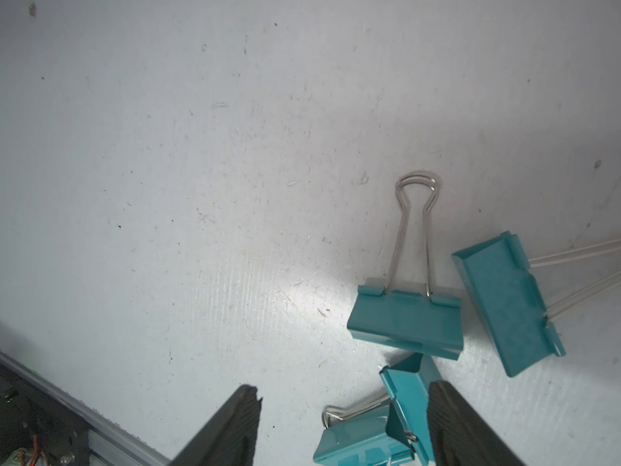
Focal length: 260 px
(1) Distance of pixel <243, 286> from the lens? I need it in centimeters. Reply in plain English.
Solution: The depth is 16.4 cm.
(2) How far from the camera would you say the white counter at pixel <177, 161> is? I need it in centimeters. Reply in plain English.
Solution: Its depth is about 17.2 cm.
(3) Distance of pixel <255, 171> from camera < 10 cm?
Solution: no
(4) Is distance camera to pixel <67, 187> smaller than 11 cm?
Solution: no
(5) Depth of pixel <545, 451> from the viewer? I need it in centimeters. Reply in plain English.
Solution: Pixel <545, 451> sits about 11.3 cm away.
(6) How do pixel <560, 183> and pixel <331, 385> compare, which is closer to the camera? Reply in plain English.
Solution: Pixel <560, 183> is closer.
